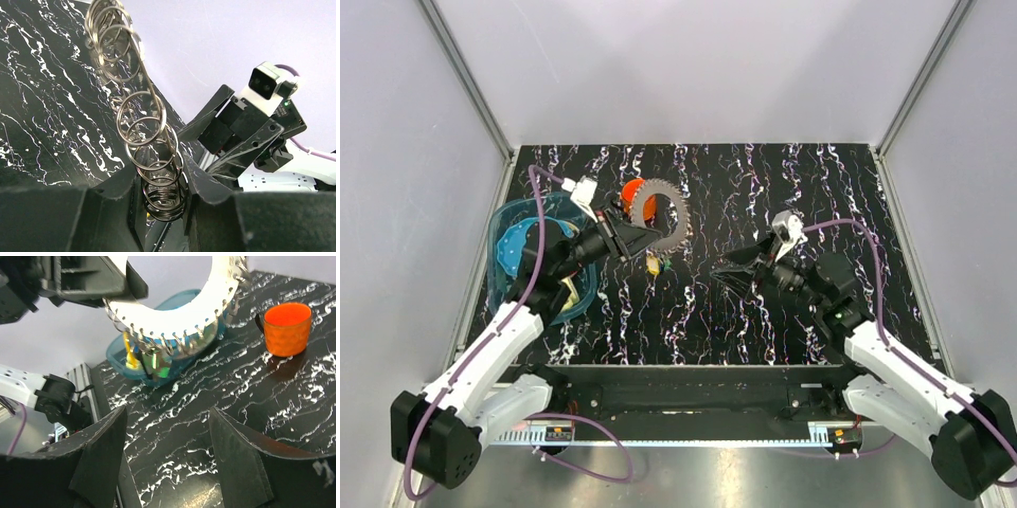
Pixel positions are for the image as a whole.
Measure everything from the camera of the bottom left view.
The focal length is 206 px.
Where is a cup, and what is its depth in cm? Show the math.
Pixel: (286, 328)
Edge pixels: (287, 302), (287, 357)
Size in the image = 357 - 302 = 55 px
Actual size: about 11.7 cm
Distance = focal length * actual size / size in the image = 206 * 11.7 / 55 = 43.8 cm
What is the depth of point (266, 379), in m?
0.436
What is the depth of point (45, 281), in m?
0.212
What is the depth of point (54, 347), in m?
0.710
